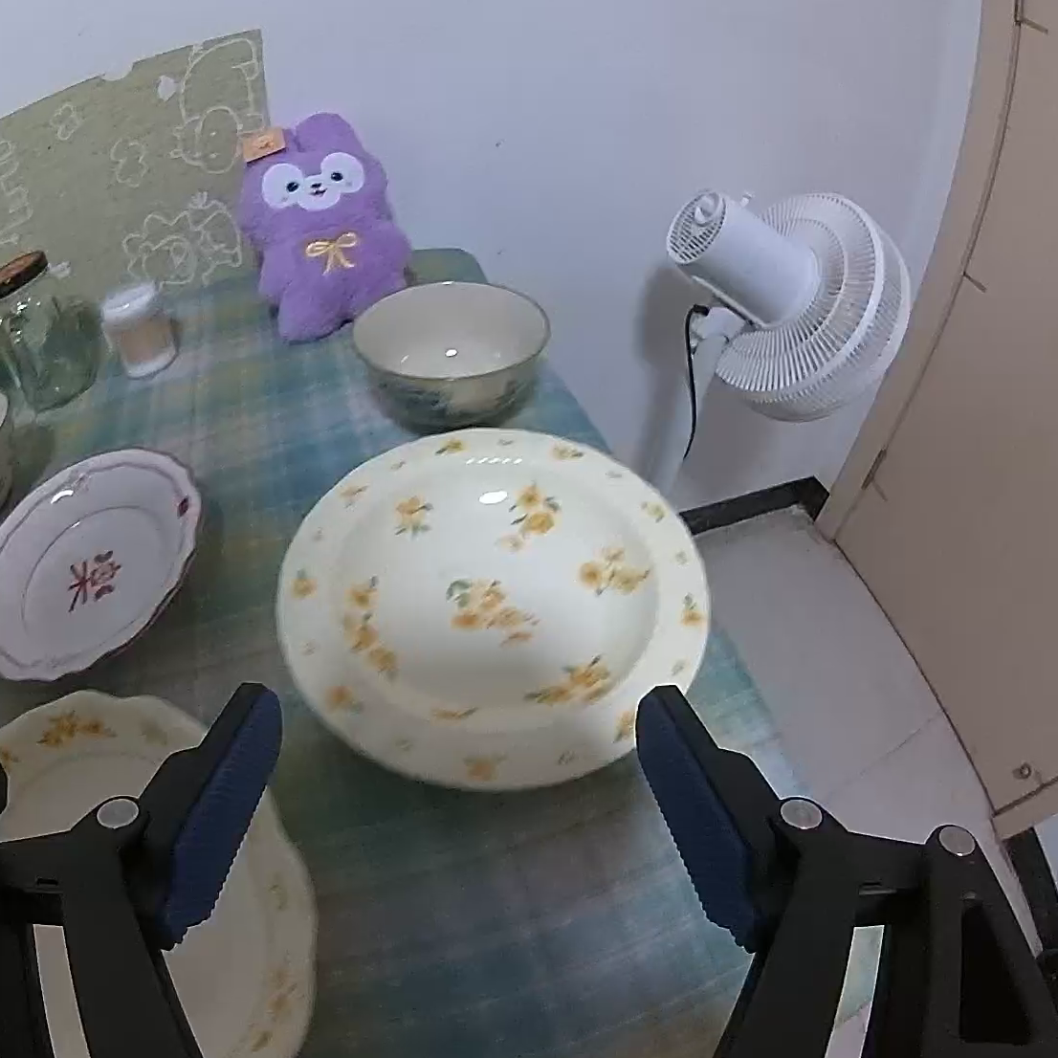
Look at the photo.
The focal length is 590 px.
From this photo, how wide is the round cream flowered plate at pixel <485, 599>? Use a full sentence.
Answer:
The round cream flowered plate at pixel <485, 599> has a width of 20.2 cm.
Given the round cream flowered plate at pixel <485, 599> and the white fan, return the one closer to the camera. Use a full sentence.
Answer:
Of the white fan and the round cream flowered plate at pixel <485, 599>, the one nearer the lens is the round cream flowered plate.
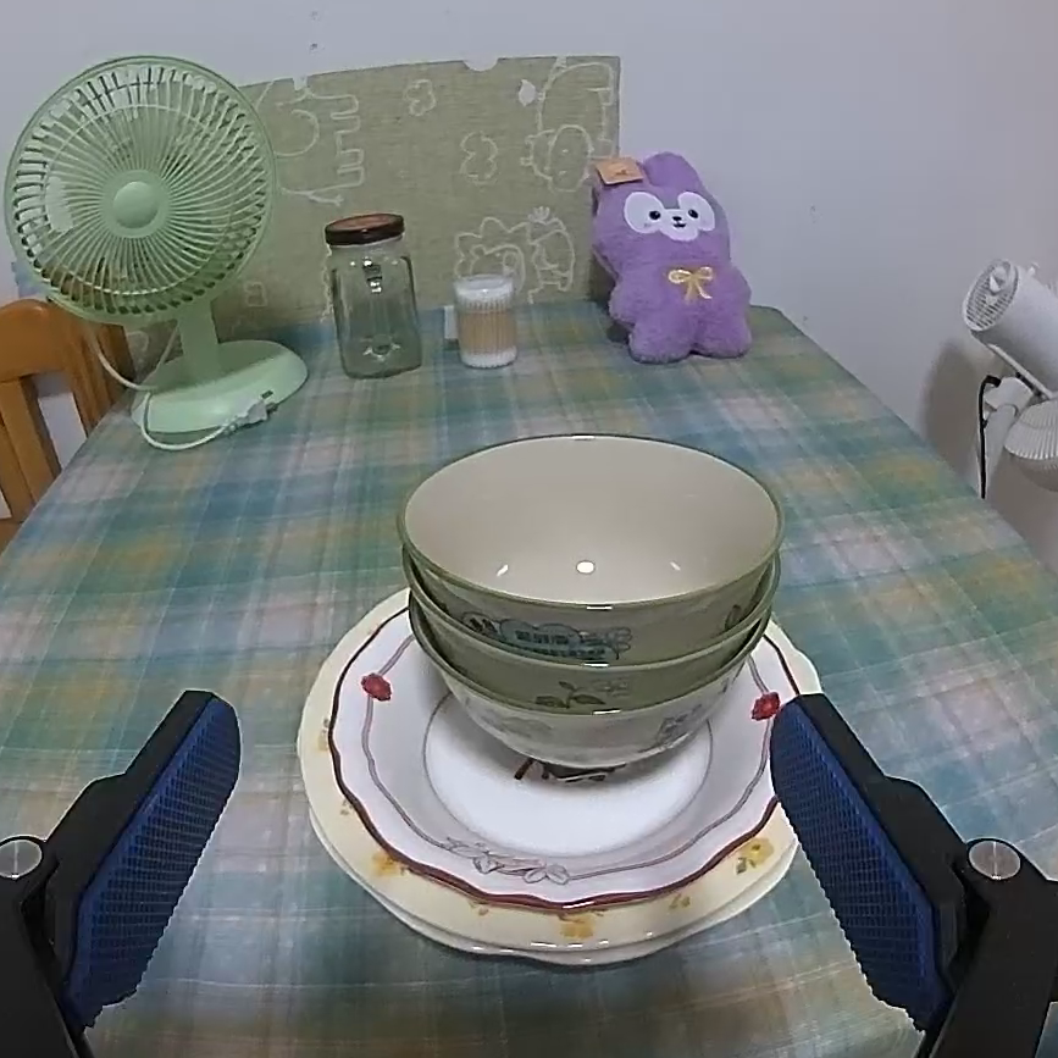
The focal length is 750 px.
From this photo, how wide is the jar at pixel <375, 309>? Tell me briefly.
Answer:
The jar at pixel <375, 309> has a width of 7.4 cm.
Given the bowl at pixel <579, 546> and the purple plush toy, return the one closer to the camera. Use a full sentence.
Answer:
Of the purple plush toy and the bowl at pixel <579, 546>, the one nearer the lens is the bowl.
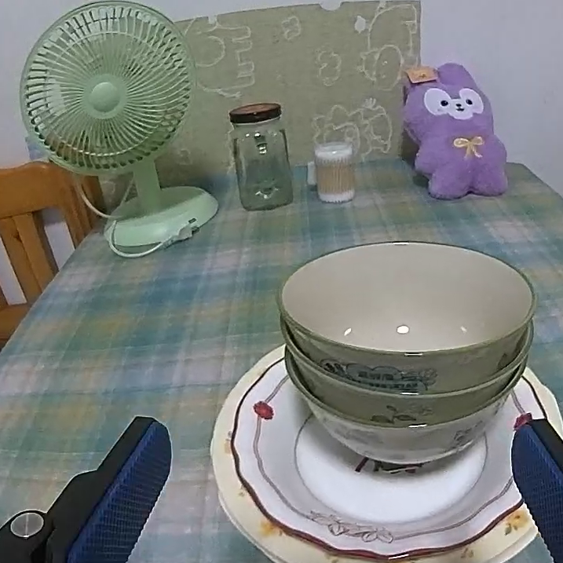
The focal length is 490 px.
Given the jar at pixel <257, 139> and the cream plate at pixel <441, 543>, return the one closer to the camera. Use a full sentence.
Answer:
Of the cream plate at pixel <441, 543> and the jar at pixel <257, 139>, the one nearer the lens is the cream plate.
